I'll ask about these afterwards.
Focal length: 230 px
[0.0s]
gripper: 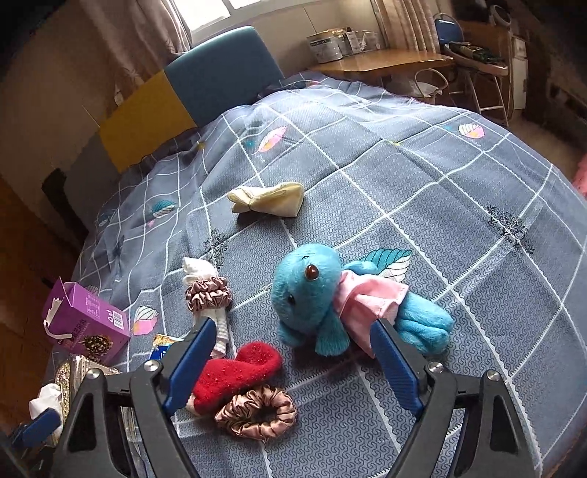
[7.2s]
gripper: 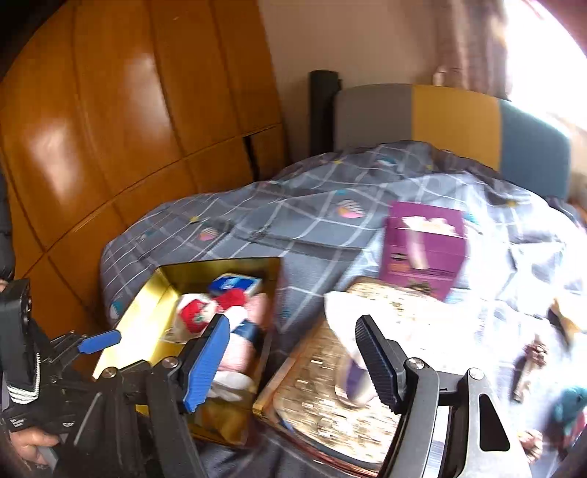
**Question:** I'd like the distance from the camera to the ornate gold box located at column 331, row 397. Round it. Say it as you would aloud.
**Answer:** Thirteen centimetres

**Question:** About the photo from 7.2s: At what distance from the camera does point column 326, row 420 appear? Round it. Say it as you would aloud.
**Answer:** Twelve centimetres

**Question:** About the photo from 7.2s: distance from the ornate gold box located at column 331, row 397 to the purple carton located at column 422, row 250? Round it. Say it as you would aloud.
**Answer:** Seventeen centimetres

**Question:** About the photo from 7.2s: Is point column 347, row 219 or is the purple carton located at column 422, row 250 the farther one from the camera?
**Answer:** Point column 347, row 219

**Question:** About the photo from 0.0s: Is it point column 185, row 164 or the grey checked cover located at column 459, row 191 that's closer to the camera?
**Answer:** The grey checked cover located at column 459, row 191

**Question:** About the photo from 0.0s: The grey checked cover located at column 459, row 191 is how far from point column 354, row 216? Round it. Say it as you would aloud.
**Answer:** Fourteen centimetres

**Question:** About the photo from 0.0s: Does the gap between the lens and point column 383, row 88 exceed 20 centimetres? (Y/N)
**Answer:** Y

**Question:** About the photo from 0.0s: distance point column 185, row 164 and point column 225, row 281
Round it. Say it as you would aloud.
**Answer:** Fifty-two centimetres

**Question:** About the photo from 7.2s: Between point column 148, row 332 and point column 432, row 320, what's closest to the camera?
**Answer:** Point column 432, row 320

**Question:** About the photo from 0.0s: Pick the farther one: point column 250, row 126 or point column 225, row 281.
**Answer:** Point column 250, row 126

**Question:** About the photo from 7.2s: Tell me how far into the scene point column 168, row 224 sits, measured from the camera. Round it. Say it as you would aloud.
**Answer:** Seventy-one centimetres

